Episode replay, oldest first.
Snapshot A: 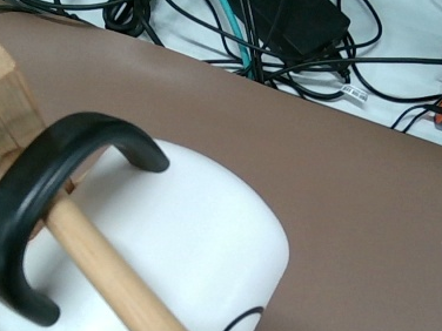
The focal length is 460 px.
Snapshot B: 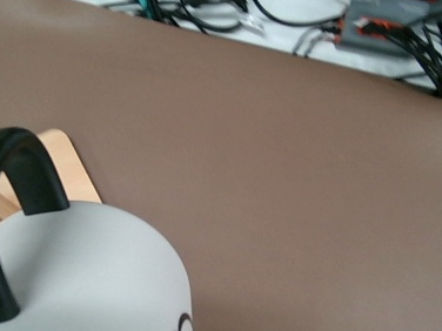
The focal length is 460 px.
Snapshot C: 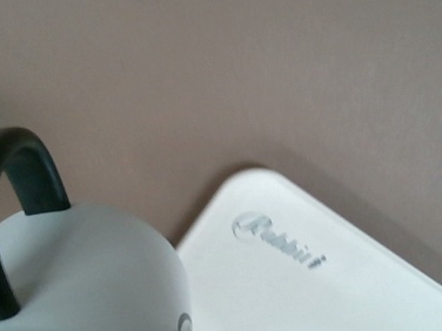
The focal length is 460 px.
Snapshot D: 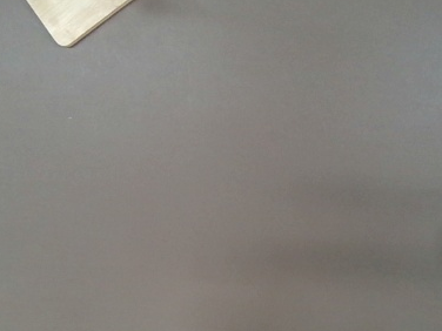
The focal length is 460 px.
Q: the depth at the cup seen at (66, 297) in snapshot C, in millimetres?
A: About 108 mm
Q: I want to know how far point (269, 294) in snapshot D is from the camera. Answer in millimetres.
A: About 647 mm
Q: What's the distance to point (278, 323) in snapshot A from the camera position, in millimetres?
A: About 422 mm
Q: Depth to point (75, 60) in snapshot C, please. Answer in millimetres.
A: About 312 mm
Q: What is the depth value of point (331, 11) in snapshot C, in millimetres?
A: About 328 mm
